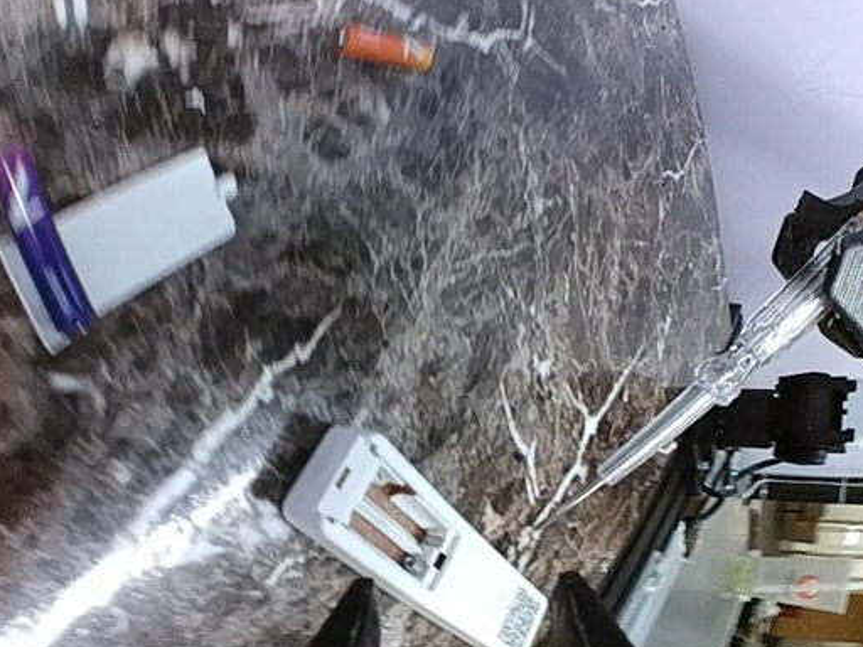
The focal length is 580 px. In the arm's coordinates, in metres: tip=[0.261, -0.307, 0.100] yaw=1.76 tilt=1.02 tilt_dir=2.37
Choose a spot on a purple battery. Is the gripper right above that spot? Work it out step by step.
Purple battery: at (14, 174)
Spot straight below the gripper: (223, 511)
Error right in the image: about -0.061 m
Error up in the image: about 0.081 m
Image right, in the arm's axes = (cos(yaw), sin(yaw)) = (cos(1.76), sin(1.76)) = (-0.188, 0.982)
Image up, in the arm's axes = (-sin(yaw), cos(yaw)) = (-0.982, -0.188)
Move = error right * image right + error up * image up = -0.061 * (-0.188, 0.982) + 0.081 * (-0.982, -0.188) = (-0.068, -0.075) m
Goal = tip + move = (0.261, -0.307) + (-0.068, -0.075) = (0.193, -0.382) m
Length of the move = sqrt((-0.068)^2 + (-0.075)^2) = 0.101 m
Lined up (within 0.02 m)? 0.101 >= 0.02, so no
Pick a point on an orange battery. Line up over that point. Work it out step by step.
Orange battery: at (358, 42)
Spot straight below the gripper: (223, 511)
Error right in the image: about 0.038 m
Error up in the image: about 0.145 m
Image right, in the arm's axes = (cos(yaw), sin(yaw)) = (cos(1.76), sin(1.76)) = (-0.188, 0.982)
Image up, in the arm's axes = (-sin(yaw), cos(yaw)) = (-0.982, -0.188)
Move = error right * image right + error up * image up = 0.038 * (-0.188, 0.982) + 0.145 * (-0.982, -0.188) = (-0.150, 0.010) m
Goal = tip + move = (0.261, -0.307) + (-0.150, 0.010) = (0.111, -0.297) m
Length of the move = sqrt((-0.150)^2 + 0.010^2) = 0.150 m
Lined up to begin with (within 0.02 m)? 0.150 >= 0.02, so no
